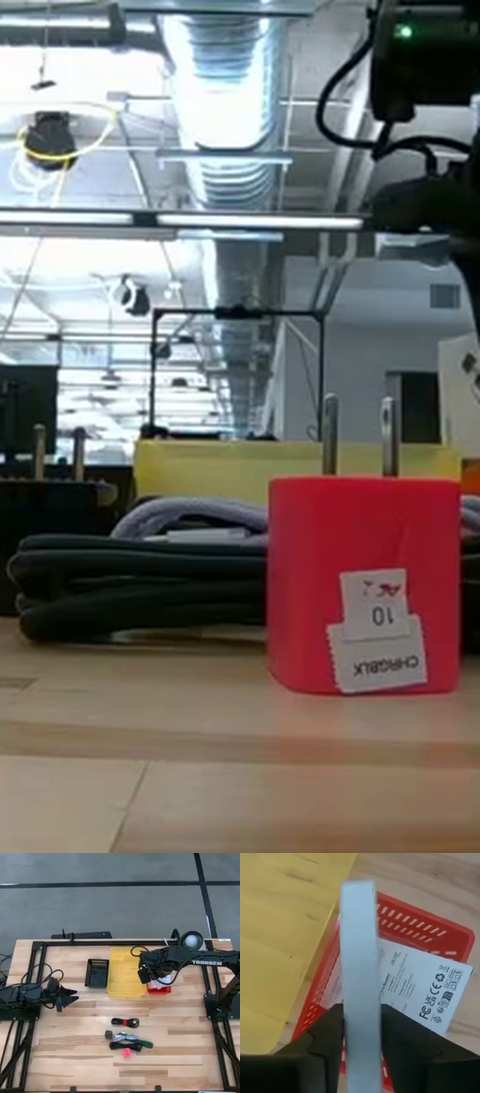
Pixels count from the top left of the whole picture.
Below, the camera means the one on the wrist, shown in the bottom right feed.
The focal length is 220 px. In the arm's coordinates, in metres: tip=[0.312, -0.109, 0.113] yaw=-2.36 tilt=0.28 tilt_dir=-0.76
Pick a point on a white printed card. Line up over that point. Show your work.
White printed card: pixel (420, 987)
Spot straight below the gripper: (361, 1010)
Gap right in the picture ≈ 0.055 m
Gap up in the picture ≈ 0.003 m
Picture right, in the arm's axes = (cos(yaw), sin(yaw)) = (cos(-2.36), sin(-2.36)) = (-0.710, -0.704)
Picture up, in the arm's axes = (-sin(yaw), cos(yaw)) = (0.704, -0.710)
Move = gap right × picture right + gap up × picture up = 0.055 × (-0.710, -0.704) + 0.003 × (0.704, -0.710) = (-0.037, -0.041) m
Goal = tip + move = (0.312, -0.109) + (-0.037, -0.041) = (0.275, -0.150) m
Distance to move = √((-0.037)² + (-0.041)²) = 0.055 m
Lined up before the move (within 0.02 m)? 0.055 ≥ 0.02, so no
